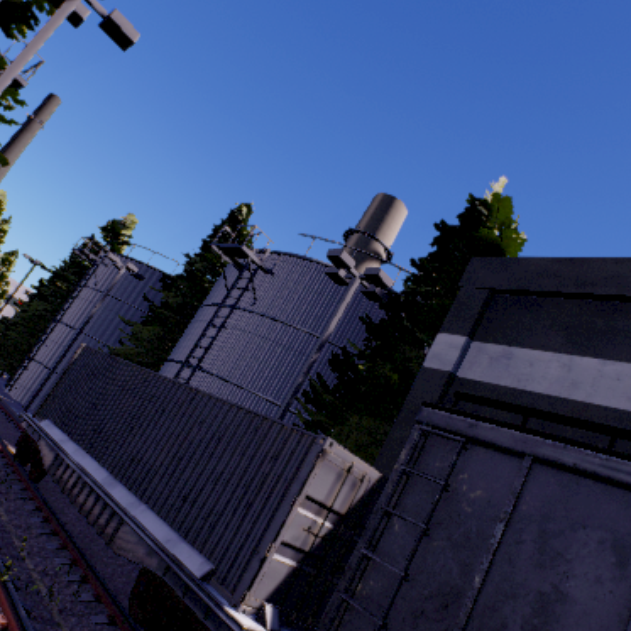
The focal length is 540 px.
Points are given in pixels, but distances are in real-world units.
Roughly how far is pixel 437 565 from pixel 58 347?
37.5 metres

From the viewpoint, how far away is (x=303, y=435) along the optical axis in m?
8.38

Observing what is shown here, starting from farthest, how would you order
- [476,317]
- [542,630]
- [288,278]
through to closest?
[288,278] → [476,317] → [542,630]

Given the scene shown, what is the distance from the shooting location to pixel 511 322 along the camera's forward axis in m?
13.0

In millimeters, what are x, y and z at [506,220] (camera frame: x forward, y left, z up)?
(19297, -6890, 3313)

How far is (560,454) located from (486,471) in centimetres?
82

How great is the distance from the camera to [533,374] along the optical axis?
11.7 meters

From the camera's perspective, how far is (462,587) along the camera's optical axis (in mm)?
5037

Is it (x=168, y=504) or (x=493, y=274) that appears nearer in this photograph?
(x=168, y=504)

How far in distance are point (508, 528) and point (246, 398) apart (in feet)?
54.7

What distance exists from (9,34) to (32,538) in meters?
10.3

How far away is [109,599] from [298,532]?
13.6 ft

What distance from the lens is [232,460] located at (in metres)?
9.20

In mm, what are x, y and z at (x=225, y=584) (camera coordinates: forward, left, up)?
(7651, 1280, -3914)

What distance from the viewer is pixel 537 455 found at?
526 cm

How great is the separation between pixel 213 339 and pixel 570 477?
62.9 feet

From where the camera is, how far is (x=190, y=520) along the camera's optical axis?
8980 millimetres

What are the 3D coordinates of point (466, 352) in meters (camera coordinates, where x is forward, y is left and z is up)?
(13.31, -3.79, -0.98)

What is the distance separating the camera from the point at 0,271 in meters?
77.9

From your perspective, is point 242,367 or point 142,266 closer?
point 242,367

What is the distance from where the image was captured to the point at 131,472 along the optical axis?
1114 centimetres

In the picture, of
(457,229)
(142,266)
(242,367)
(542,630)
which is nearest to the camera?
(542,630)

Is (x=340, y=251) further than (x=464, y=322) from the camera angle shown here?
Yes
